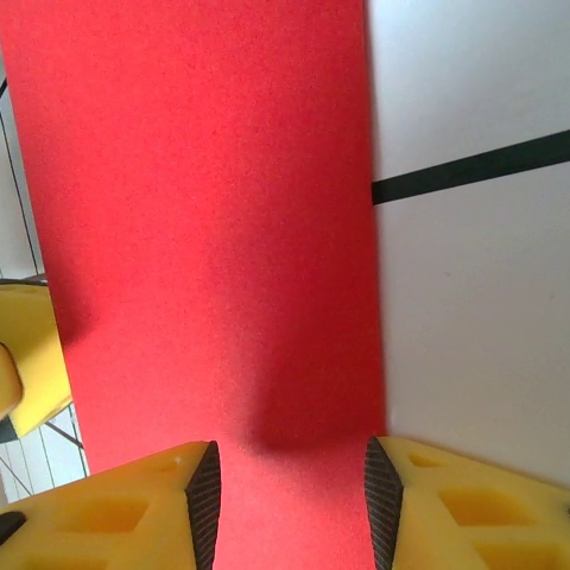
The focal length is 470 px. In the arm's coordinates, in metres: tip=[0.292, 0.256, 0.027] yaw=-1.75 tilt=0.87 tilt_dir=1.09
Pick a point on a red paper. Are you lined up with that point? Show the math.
Red paper: pixel (202, 214)
Going straight down, the gripper lands at: (324, 446)
Error right in the picture ≈ -0.028 m
Error up in the picture ≈ 0.048 m
Picture right, in the arm's axes = (cos(yaw), sin(yaw)) = (cos(-1.75), sin(-1.75)) = (-0.178, -0.984)
Picture up, in the arm's axes = (-sin(yaw), cos(yaw)) = (0.984, -0.178)
Move = error right · picture right + error up · picture up = -0.028 · (-0.178, -0.984) + 0.048 · (0.984, -0.178) = (0.052, 0.019) m
Goal = tip + move = (0.292, 0.256) + (0.052, 0.019) = (0.344, 0.275) m
Length of the move = √(0.052² + 0.019²) = 0.055 m
Lined up (within 0.02 m)? 0.055 ≥ 0.02, so no
